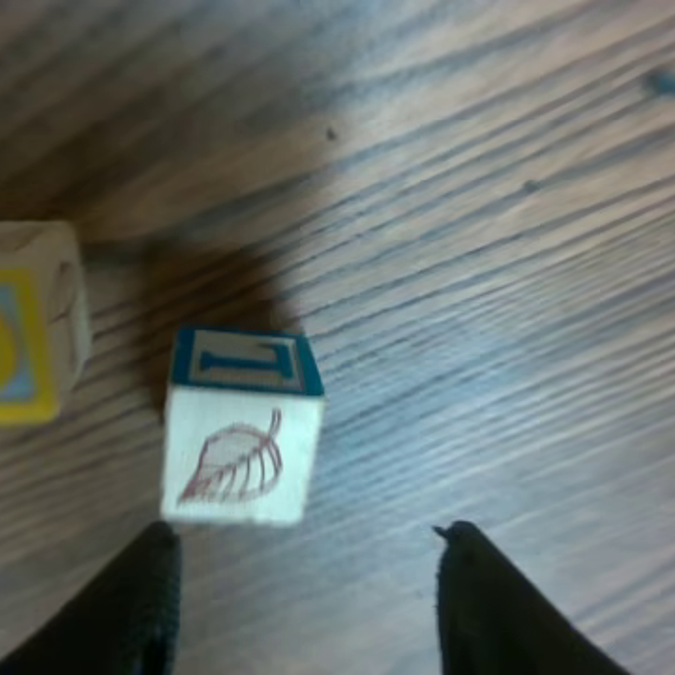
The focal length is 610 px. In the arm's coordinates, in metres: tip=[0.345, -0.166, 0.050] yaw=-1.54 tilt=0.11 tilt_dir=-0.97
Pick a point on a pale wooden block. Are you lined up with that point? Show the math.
Pale wooden block: pixel (248, 392)
Where the gripper would land: (287, 476)
Offset right in the image ≈ -0.007 m
Offset up in the image ≈ 0.016 m
Image right, in the arm's axes = (cos(yaw), sin(yaw)) = (cos(-1.54), sin(-1.54)) = (0.031, -1.000)
Image up, in the arm's axes = (-sin(yaw), cos(yaw)) = (1.000, 0.031)
Move = offset right × image right + offset up × image up = -0.007 × (0.031, -1.000) + 0.016 × (1.000, 0.031) = (0.016, 0.007) m
New position = tip + move = (0.345, -0.166) + (0.016, 0.007) = (0.361, -0.159) m
Length of the move = √(0.016² + 0.007²) = 0.017 m
Lined up (within 0.02 m)? 0.017 < 0.02, so yes
